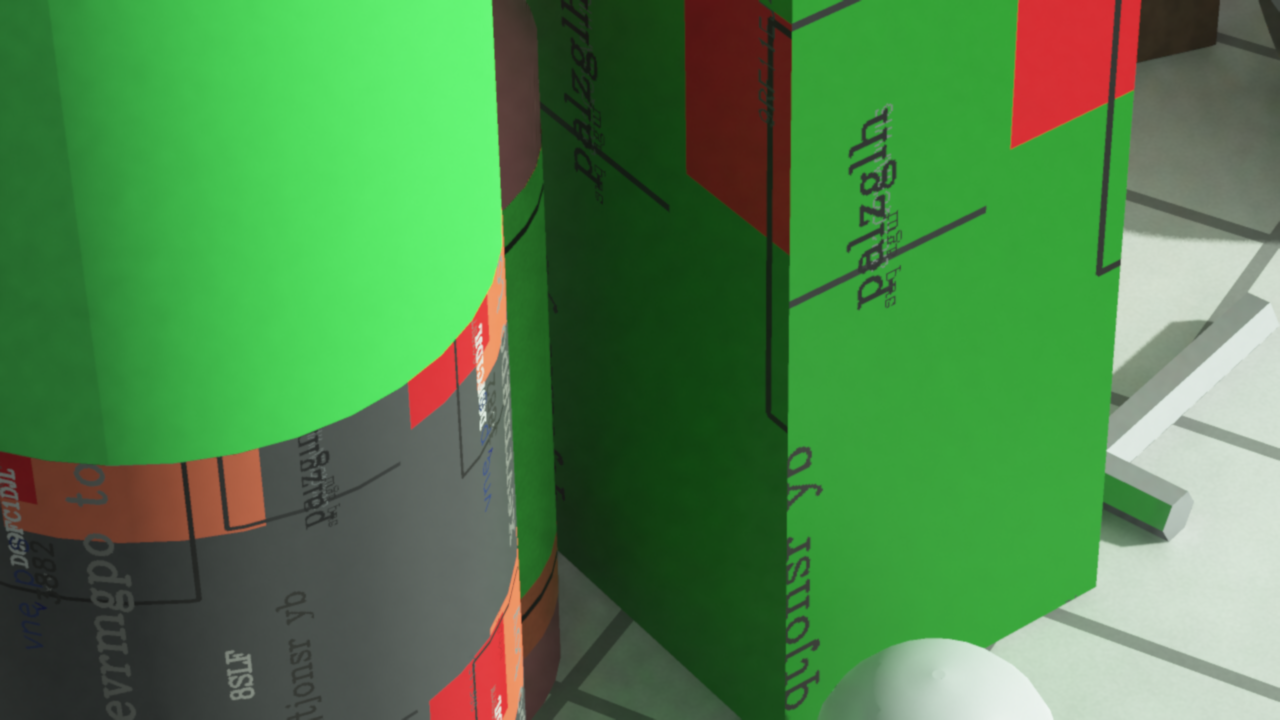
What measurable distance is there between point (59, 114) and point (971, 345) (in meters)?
0.218

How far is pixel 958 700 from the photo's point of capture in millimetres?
625

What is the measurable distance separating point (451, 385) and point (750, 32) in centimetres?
9.7

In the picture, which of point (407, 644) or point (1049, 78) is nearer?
point (407, 644)

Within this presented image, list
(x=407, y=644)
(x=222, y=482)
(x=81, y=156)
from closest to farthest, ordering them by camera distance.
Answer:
(x=81, y=156), (x=222, y=482), (x=407, y=644)

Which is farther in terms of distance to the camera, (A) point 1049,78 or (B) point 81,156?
(A) point 1049,78

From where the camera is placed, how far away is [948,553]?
2.190ft

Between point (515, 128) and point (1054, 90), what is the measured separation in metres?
0.083

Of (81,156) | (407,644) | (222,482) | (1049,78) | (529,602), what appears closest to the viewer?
(81,156)

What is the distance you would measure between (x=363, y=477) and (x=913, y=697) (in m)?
0.145

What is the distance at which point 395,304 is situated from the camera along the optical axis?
49.5cm

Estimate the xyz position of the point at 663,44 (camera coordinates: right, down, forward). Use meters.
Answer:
(0.003, -0.047, 0.608)

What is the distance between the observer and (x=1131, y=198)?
0.785 metres

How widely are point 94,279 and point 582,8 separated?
165 mm

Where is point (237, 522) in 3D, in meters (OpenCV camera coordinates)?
(-0.049, 0.020, 0.501)

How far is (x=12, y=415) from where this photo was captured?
49.1cm

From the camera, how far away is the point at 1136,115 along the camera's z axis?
805mm

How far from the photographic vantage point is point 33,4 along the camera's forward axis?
45.1 centimetres

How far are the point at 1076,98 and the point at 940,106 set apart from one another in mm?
29

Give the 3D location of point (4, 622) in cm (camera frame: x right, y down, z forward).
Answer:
(-8.0, 3.3, 51.6)

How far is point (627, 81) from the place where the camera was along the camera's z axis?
622mm

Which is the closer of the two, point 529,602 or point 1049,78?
point 1049,78

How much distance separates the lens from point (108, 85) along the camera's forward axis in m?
0.458
